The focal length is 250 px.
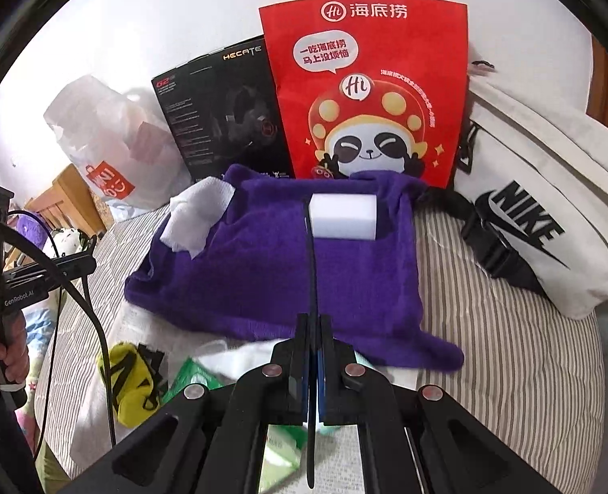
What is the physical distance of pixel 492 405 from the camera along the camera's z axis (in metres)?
0.140

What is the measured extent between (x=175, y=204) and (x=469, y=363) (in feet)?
1.308

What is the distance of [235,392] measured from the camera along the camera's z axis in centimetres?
6.4

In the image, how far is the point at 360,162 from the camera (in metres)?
0.308

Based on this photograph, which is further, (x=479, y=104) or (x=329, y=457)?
(x=479, y=104)

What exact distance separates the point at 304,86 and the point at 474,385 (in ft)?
1.214

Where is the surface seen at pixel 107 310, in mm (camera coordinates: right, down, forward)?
(-310, 95, 290)

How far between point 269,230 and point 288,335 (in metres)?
0.162

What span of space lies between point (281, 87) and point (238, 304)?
0.266m

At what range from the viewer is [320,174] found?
345mm

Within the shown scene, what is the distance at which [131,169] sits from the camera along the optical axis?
34.0 cm

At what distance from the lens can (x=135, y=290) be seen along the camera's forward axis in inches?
10.27

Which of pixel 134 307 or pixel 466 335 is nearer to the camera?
pixel 466 335

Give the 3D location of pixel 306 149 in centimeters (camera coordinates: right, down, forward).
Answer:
(0.2, -13.4, 32.4)

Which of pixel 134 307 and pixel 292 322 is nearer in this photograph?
pixel 292 322

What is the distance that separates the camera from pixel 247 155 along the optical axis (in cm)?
36.8

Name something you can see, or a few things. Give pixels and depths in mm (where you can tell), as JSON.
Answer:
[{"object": "thin black strap", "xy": [311, 265]}, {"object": "spread purple terry towel", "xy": [276, 274], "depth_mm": 274}, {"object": "bed", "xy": [509, 366], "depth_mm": 157}, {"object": "crumpled white cloth", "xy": [197, 217], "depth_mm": 319}, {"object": "white rectangular foam sponge", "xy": [343, 217], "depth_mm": 272}]

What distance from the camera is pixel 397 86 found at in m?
0.221
